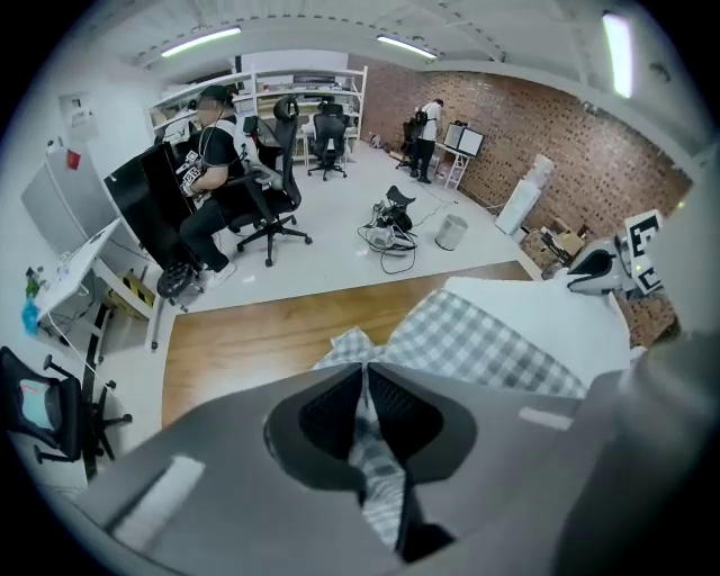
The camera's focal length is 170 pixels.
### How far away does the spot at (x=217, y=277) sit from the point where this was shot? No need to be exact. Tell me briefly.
Roughly 111 centimeters.

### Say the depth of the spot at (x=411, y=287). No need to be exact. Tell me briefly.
About 37 centimeters from the camera.

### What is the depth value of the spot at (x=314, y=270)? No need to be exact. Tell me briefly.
About 129 centimeters.

